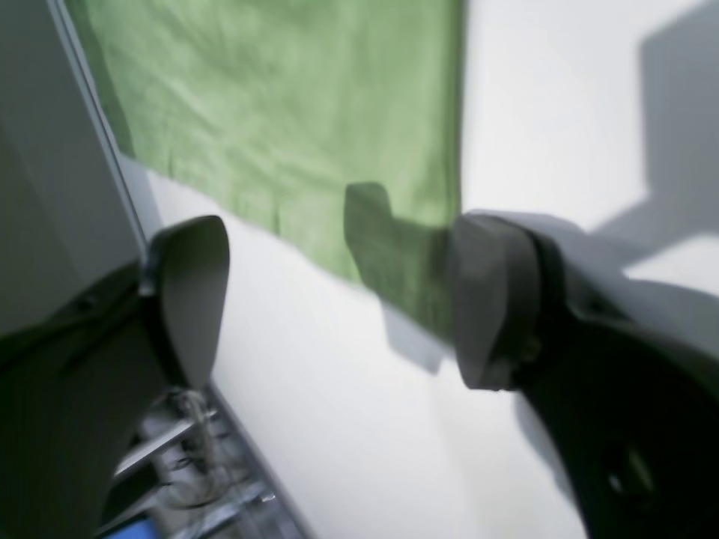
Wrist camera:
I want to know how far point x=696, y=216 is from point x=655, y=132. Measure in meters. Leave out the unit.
0.015
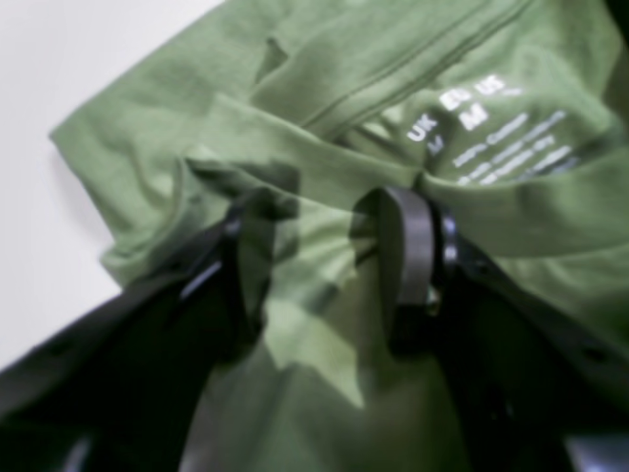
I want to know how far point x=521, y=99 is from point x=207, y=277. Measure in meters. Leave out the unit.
0.127
